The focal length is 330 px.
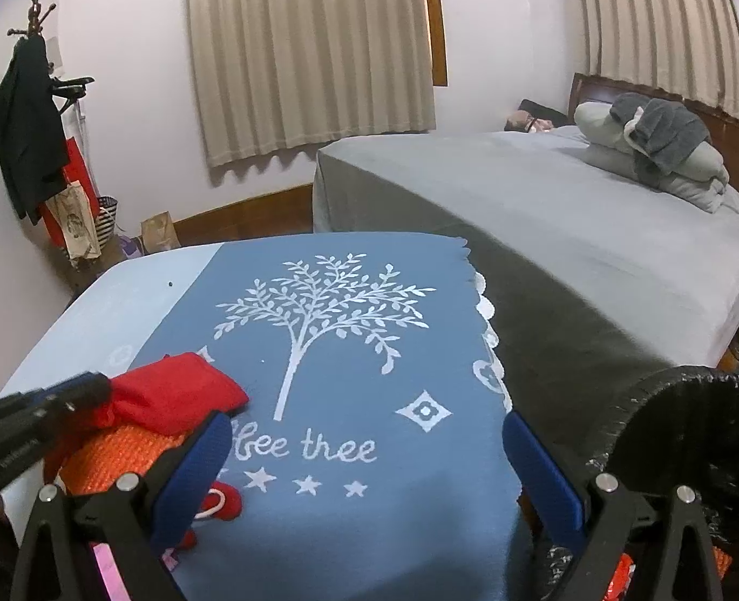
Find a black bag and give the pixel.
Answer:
(706, 427)

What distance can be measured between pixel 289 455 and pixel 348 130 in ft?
6.994

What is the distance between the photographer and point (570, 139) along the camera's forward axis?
167.0 centimetres

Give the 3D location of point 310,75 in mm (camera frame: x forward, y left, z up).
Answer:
(1667, 359, 1388)

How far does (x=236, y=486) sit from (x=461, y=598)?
0.452 ft

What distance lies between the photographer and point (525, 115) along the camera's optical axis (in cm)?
220.1

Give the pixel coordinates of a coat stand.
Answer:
(35, 13)

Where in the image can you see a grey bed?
[582, 211]

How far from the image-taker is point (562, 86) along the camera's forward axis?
6.531ft

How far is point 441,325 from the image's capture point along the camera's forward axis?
26.5cm

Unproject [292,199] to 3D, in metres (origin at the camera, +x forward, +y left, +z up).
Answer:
(2.060, 0.503, 0.667)

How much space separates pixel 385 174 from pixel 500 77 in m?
2.148

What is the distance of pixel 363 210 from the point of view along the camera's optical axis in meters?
1.193

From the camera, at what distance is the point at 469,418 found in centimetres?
19.1

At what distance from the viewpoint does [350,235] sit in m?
0.421

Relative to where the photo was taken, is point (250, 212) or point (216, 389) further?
point (250, 212)

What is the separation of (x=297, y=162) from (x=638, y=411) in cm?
217.4

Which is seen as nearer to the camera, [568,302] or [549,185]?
[568,302]

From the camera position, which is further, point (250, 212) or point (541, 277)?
point (250, 212)

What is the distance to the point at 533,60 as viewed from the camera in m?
2.113
